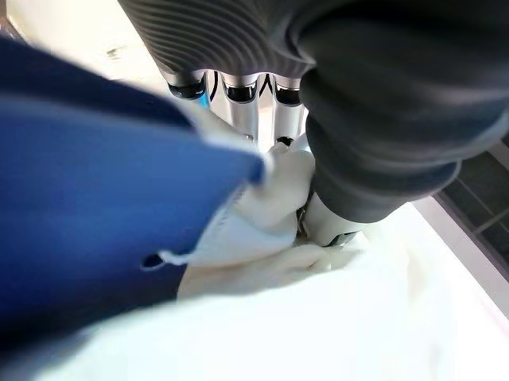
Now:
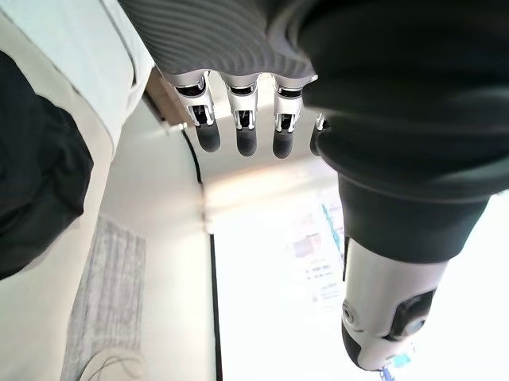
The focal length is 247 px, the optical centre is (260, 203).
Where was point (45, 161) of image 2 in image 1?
out of view
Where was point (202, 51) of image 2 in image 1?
on the gripper
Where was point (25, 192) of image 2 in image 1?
out of view
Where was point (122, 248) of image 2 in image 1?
out of view
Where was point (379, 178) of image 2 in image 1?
on the gripper
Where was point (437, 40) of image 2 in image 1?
on the gripper
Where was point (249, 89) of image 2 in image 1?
on the gripper
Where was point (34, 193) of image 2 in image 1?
out of view
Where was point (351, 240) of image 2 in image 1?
on the gripper
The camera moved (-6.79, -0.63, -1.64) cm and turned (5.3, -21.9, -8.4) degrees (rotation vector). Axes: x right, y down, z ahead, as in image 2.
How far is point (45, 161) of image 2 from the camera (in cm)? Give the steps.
In image 1: out of view, so can't triangulate
Estimated depth ≈ 35.6 cm
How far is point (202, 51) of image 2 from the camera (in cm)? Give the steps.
In image 1: it moves with the camera, so can't triangulate
Estimated depth ≈ 6.7 cm
